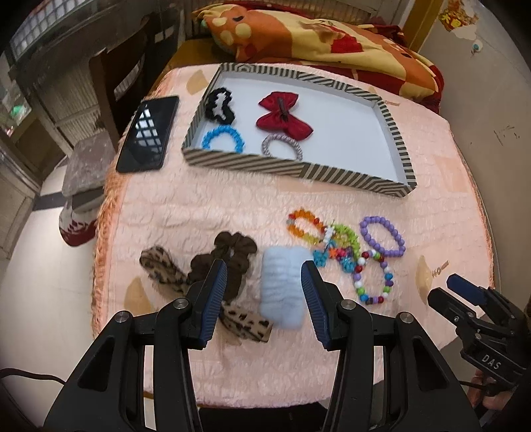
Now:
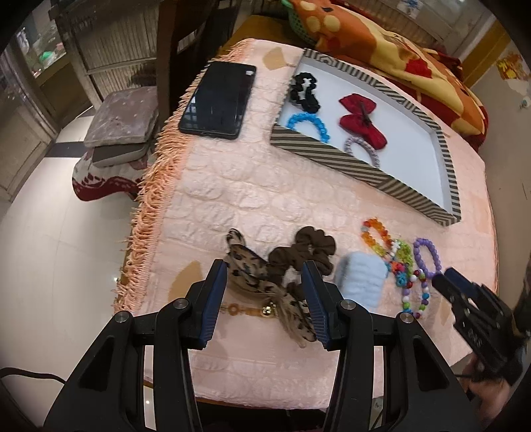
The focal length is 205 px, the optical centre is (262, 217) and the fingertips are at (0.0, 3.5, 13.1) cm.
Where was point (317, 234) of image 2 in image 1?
[234, 237]
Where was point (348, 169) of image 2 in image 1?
[265, 168]
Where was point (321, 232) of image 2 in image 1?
[238, 234]
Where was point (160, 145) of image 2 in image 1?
[106, 187]
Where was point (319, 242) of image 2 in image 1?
[236, 244]
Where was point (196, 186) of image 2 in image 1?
[132, 216]
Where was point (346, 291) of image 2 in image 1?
[265, 286]
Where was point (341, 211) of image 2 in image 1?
[262, 209]
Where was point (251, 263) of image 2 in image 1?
[163, 271]
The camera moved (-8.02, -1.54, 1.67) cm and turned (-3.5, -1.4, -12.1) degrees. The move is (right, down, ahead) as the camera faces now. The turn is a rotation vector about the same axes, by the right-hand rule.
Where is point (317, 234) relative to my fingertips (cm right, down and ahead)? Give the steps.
Match in image 1: (234, 237)
Lens distortion: small
Without the rotation = (234, 237) rotated by (3.5, 1.4, 12.1) degrees = (237, 219)
Shift in x = 237 - 317 = -80 px
Pixels from centre = 237 - 262 = -25 px
Depth = (focal length * move right - pixels from centre * move ahead) / shift = (205 * (-8.02) - (-25) * 1.67) / (-80) = (-1644.1 - (-41.75)) / (-80) = -1602.35 / (-80) = 20.0 cm
Right of the camera = (x - centre x) * depth / focal length = (317 - 262) * 20.0 / 205 = 5.4 cm
Down from the camera = (y - centre y) * depth / focal length = (234 - 217) * 20.0 / 205 = 1.7 cm
Offset = (right, down, depth) - fingertips = (5.4, 1.7, 20.0) - (0.0, 3.5, 13.1) = (5.4, -1.8, 6.9) cm
Between the fingers? no
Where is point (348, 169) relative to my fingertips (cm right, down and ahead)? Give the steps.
Match in image 1: (265, 168)
Lens distortion: too large to triangulate
Estimated depth: about 22.2 cm
Right of the camera: about 10.1 cm
Down from the camera: about -5.6 cm
Offset = (right, down, depth) - fingertips = (10.1, -5.6, 22.2) - (0.0, 3.5, 13.1) = (10.1, -9.1, 9.1) cm
Between the fingers? no
